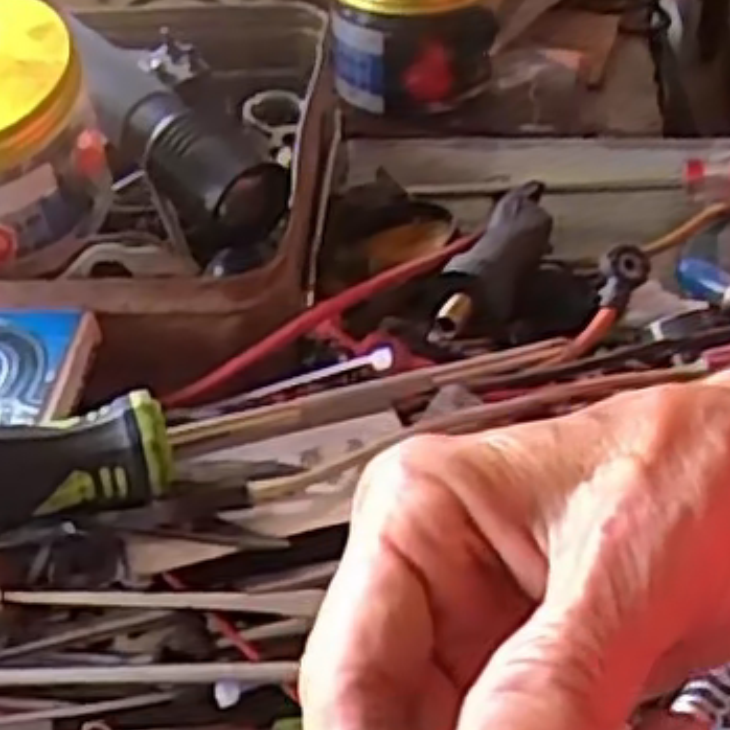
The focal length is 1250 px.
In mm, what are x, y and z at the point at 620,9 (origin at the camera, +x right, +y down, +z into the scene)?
(181, -253, 896)

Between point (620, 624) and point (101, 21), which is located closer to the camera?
point (620, 624)

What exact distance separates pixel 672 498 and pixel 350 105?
1.360 feet

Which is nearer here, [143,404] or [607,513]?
[607,513]

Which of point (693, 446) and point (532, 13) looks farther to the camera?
point (532, 13)

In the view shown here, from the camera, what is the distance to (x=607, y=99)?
0.82 meters

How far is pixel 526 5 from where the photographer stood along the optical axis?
876 millimetres

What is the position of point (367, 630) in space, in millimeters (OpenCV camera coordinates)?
(0, 46, 217)

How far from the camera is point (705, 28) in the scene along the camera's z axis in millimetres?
2298

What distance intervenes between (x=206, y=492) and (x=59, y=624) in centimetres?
5.8

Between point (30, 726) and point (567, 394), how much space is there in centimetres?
19.2

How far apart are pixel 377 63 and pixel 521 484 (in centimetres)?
38.6

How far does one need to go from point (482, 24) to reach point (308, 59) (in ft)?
0.27

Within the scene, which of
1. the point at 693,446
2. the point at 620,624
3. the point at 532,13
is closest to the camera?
the point at 620,624

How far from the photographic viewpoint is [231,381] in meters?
0.40

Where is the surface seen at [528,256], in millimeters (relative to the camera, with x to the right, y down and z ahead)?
(59, -40, 458)

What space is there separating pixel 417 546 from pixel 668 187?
32.9 cm

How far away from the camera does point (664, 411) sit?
24.0 cm

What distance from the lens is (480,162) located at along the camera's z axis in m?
0.57

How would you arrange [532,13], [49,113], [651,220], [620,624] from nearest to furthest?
[620,624]
[49,113]
[651,220]
[532,13]

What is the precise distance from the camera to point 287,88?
0.55m

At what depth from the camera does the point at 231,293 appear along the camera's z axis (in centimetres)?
40.5

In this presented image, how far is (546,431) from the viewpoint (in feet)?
0.79
